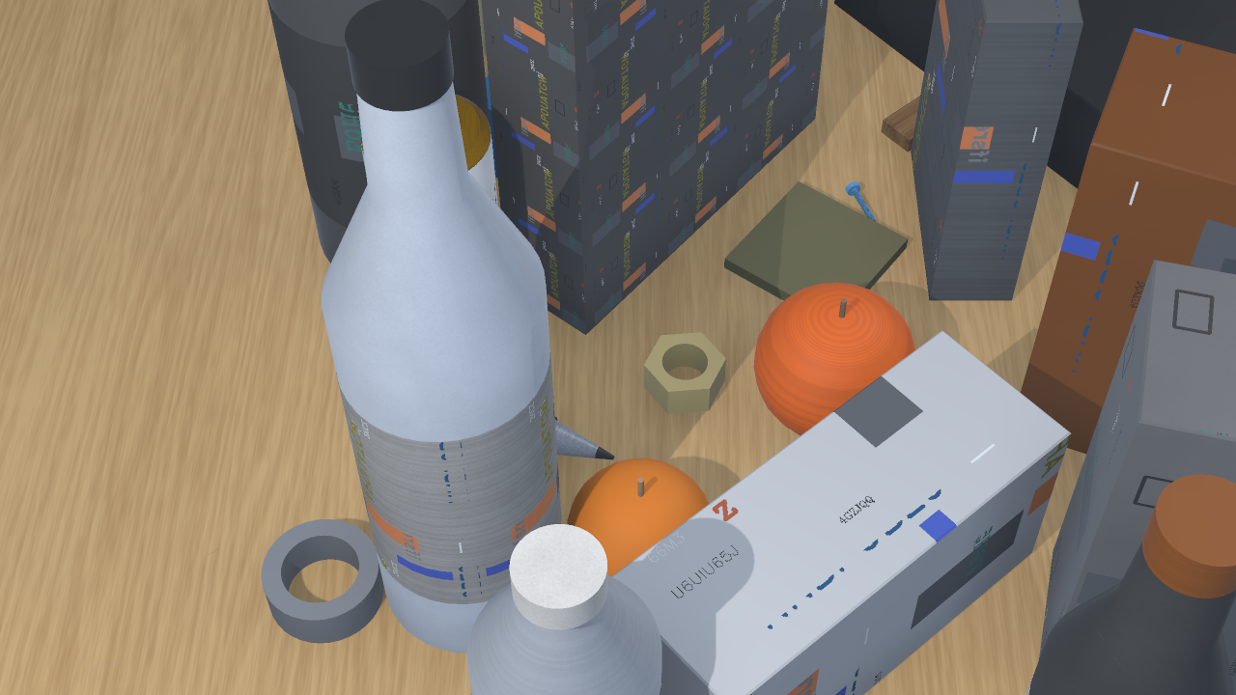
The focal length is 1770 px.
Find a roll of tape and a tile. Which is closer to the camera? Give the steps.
Roll of tape: at (308, 551), depth: about 74.3 cm
Tile: at (814, 246), depth: about 84.8 cm
Comparison: 74.3 < 84.8
Closer: roll of tape
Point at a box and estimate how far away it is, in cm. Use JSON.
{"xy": [987, 137], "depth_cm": 74.9}
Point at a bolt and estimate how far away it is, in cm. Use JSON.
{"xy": [855, 191], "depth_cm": 87.3}
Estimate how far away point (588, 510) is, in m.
0.707
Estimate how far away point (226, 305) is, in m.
0.838
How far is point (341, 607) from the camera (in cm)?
71.5
